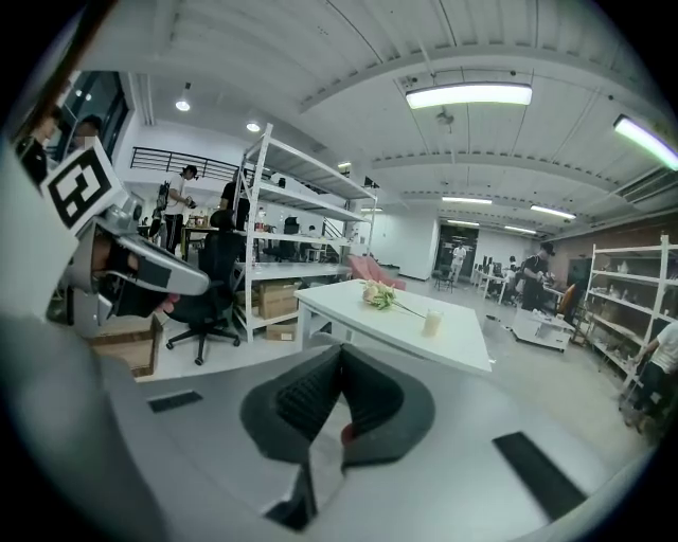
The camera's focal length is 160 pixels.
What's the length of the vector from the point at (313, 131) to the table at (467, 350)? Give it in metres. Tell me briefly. Looks like 2.94 m.
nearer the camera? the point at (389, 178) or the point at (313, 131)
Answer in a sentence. That would be the point at (313, 131).
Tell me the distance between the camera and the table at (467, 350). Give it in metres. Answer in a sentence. The table at (467, 350) sits about 0.38 m away.
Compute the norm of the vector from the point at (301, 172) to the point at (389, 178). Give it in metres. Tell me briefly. About 2.87 m, straight-line.
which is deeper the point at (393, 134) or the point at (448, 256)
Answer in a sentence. The point at (448, 256) is the more distant one.
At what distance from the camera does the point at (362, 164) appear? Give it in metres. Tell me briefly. Around 2.93 m.
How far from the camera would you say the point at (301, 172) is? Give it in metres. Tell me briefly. 1.82 m.
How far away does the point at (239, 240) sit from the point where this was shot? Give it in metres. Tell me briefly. 1.24 m or so.
